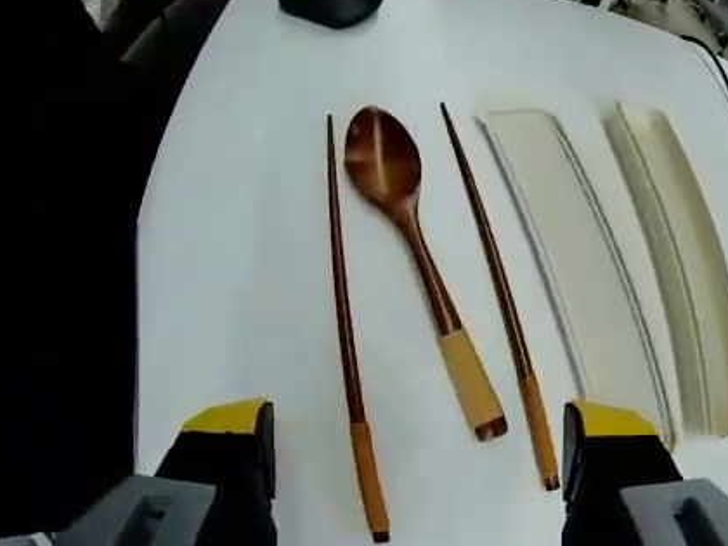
From the camera's viewpoint, is the table at (236, 271) closer in than the spot at pixel (325, 117)? Format: JSON

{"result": true}

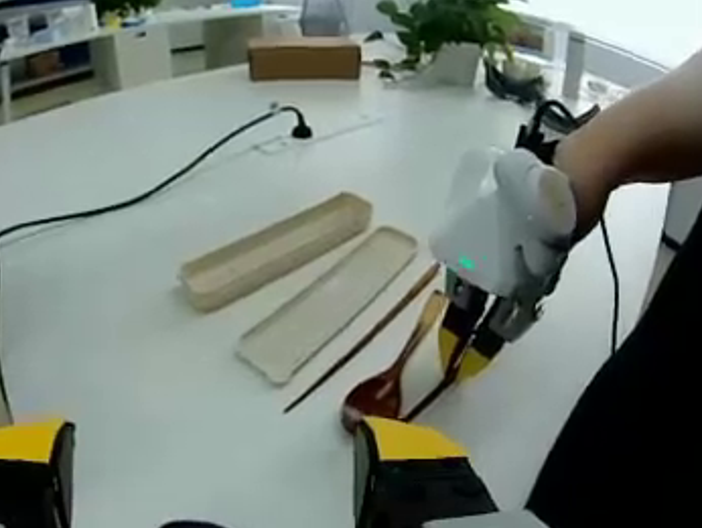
From the camera's viewpoint, is the case at (274, 248) closer in than the potted plant at (447, 11)? Format: JSON

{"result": true}

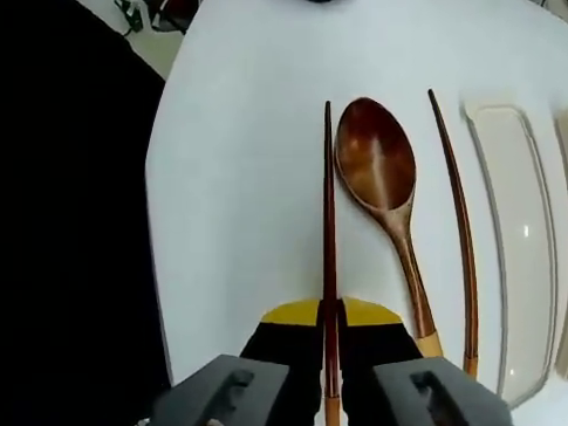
From the camera's viewpoint, is the cutlery case tray at (518, 232) closer in than the spot at pixel (402, 5)? Format: JSON

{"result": true}

